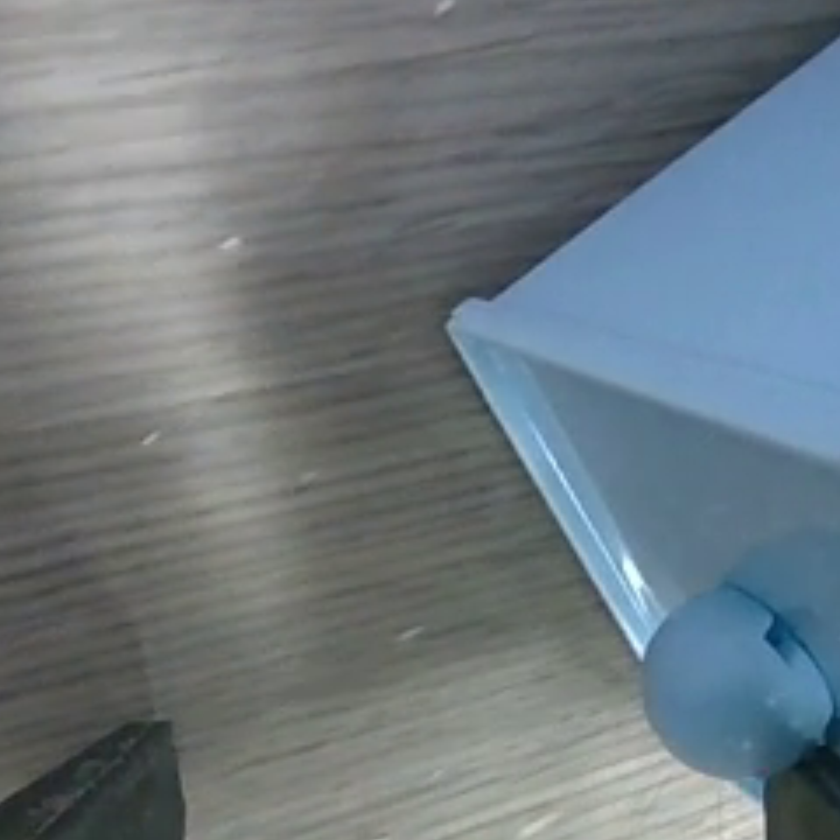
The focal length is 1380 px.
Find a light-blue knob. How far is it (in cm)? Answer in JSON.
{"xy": [736, 687], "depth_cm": 13.1}
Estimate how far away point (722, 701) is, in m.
0.132
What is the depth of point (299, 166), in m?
0.138
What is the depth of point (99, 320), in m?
0.134
